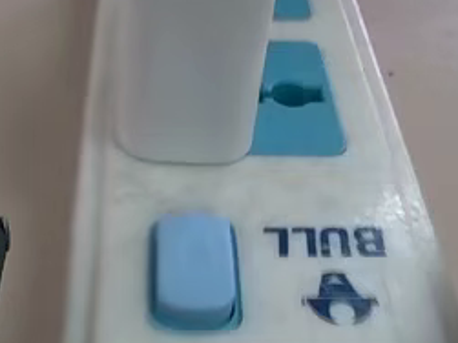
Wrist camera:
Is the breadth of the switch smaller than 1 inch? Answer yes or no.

yes

